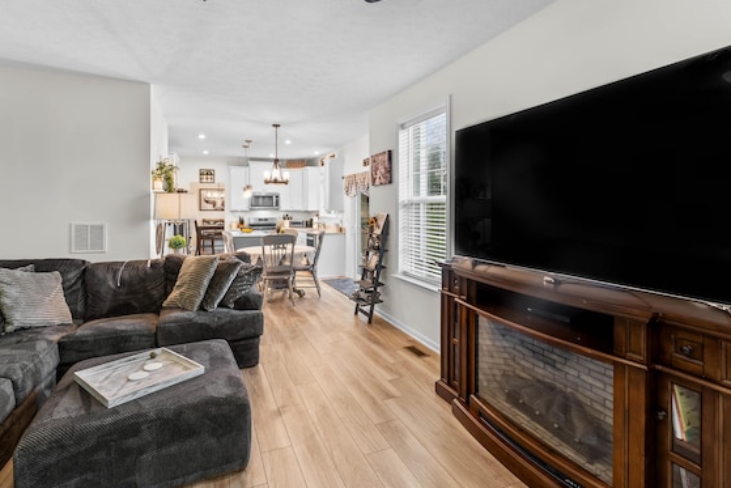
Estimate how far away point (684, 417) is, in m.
1.37
